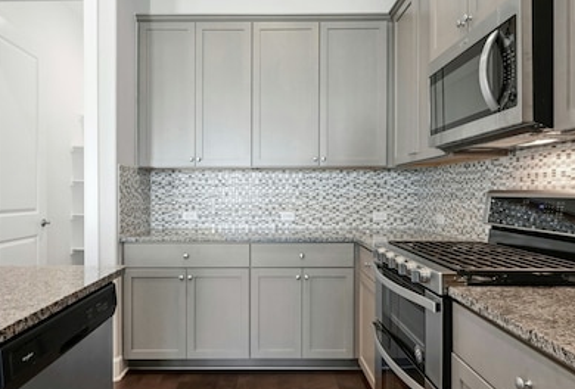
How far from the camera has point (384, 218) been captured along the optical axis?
3.68 m

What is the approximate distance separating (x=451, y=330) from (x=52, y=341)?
1101 millimetres

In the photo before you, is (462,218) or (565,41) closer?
(565,41)

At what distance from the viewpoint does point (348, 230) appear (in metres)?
3.57

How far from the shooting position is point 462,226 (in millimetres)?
2903

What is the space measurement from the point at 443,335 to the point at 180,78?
2527 millimetres

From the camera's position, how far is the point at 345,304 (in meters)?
3.12

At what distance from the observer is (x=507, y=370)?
113cm

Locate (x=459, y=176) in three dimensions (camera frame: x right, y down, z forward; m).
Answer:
(1.03, -0.11, 2.98)

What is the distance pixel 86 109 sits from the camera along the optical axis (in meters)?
2.74

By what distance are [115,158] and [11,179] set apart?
33.0 inches

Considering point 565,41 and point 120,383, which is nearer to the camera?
point 565,41

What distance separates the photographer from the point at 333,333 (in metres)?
3.12

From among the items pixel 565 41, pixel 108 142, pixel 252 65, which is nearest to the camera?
pixel 565 41

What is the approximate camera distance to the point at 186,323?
119 inches

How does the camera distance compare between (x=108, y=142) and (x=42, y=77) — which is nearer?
(x=108, y=142)

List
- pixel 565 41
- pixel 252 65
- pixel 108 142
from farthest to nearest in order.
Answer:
pixel 252 65 → pixel 108 142 → pixel 565 41

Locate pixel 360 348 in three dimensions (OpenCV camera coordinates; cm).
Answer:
(45, 97, 305)

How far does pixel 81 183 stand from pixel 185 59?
6.84 ft

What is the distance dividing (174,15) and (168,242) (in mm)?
1584

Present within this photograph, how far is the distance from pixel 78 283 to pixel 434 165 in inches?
99.8

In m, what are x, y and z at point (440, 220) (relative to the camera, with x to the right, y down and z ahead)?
(1.00, 0.17, 3.23)

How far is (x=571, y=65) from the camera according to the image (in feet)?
4.40
